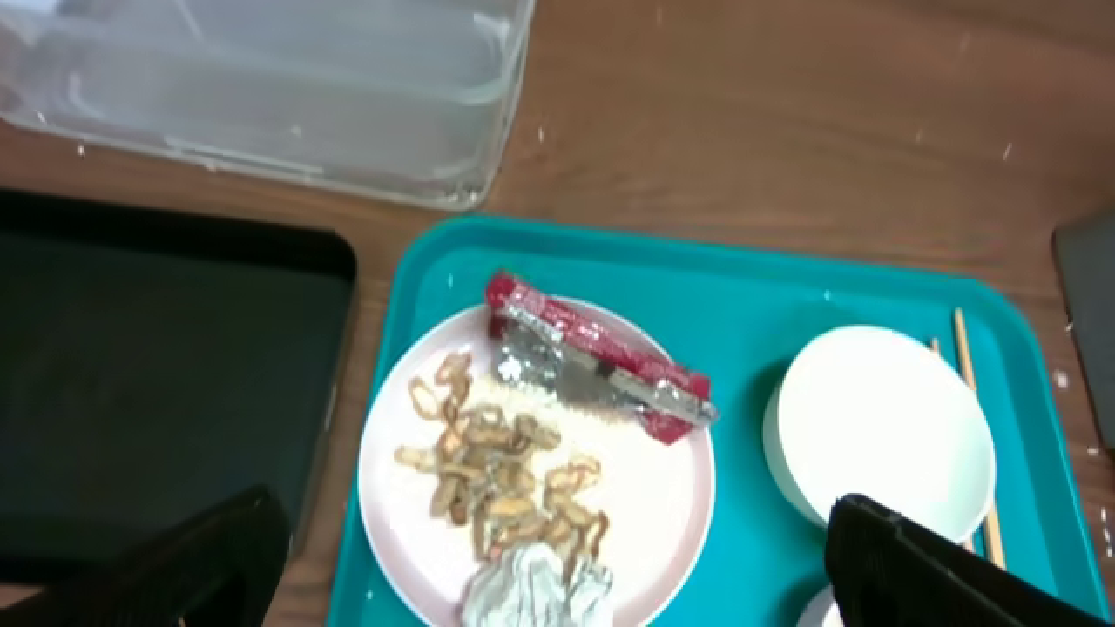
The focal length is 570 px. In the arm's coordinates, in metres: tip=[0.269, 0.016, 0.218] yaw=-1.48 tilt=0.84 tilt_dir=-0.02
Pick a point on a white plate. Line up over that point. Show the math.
White plate: pixel (655, 490)
Spot straight below the gripper: (507, 531)
Error right in the image: about 0.080 m
Error up in the image: about 0.022 m
Image right, in the arm's axes = (cos(yaw), sin(yaw)) = (cos(-1.48), sin(-1.48)) = (0.091, -0.996)
Image up, in the arm's axes = (-sin(yaw), cos(yaw)) = (0.996, 0.091)
Move = error right * image right + error up * image up = 0.080 * (0.091, -0.996) + 0.022 * (0.996, 0.091) = (0.029, -0.078) m
Target = tip + move = (0.269, 0.016) + (0.029, -0.078) = (0.298, -0.062) m
Distance to move = sqrt(0.029^2 + (-0.078)^2) = 0.083 m
Already lined up (within 0.02 m)? 0.083 >= 0.02, so no
